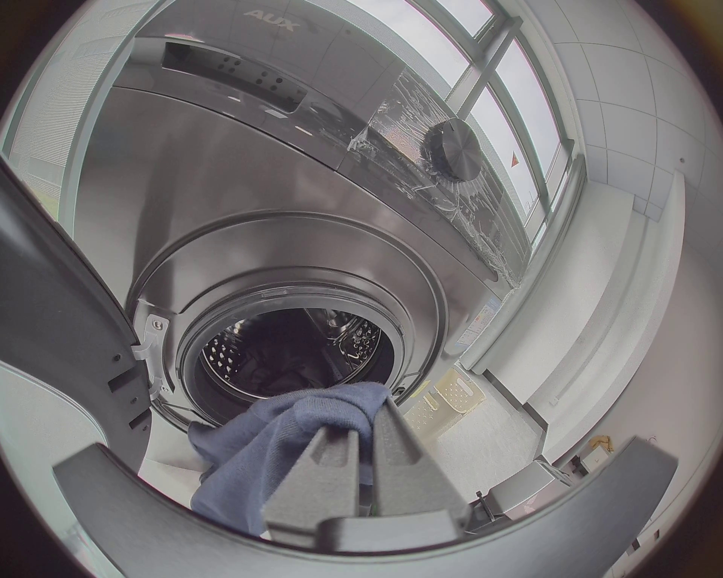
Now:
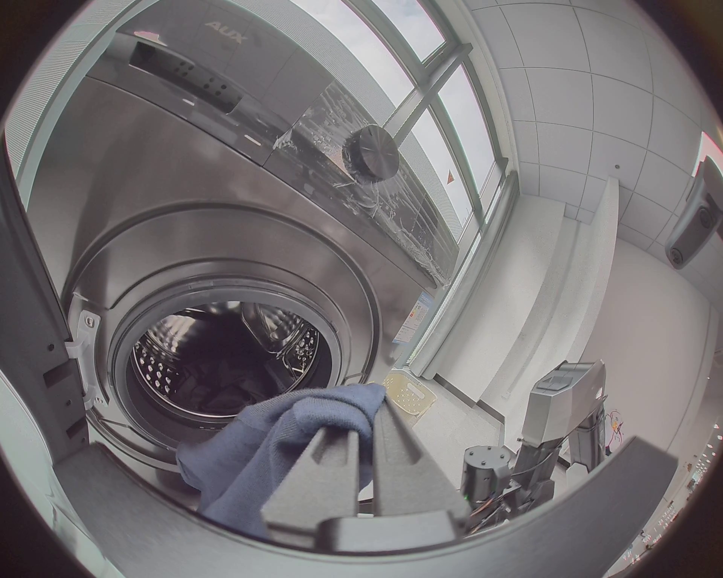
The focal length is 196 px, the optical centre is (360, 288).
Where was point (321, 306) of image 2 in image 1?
[390, 310]
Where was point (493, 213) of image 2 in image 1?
[559, 200]
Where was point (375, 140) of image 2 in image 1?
[458, 136]
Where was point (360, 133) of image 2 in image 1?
[441, 129]
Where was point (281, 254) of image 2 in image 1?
[355, 261]
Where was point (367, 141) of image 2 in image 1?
[449, 138]
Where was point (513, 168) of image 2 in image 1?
[580, 151]
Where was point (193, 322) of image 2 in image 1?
hidden
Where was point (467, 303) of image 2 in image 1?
[526, 298]
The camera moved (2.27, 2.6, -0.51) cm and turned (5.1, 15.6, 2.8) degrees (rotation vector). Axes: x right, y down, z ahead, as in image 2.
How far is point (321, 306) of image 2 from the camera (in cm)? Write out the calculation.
Same point in image 1: (390, 310)
Lens distortion: small
Corrected for the turn = (390, 310) rotated by (-5.1, -15.6, -2.8) degrees = (338, 328)
Disparity in y = 328 - 306 = 22 px
Pixels from centre = 328 - 288 = 40 px
Depth = (focal length × move down - pixels from centre × move ahead) / disparity = (196 × 2.6 - 40 × (-0.51)) / 22 = (509.6 - (-20.4)) / 22 = 530 / 22 = 24.1 cm
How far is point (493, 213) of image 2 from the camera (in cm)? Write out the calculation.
Same point in image 1: (559, 200)
Lens distortion: too large to triangulate
Depth ≈ 200.3 cm
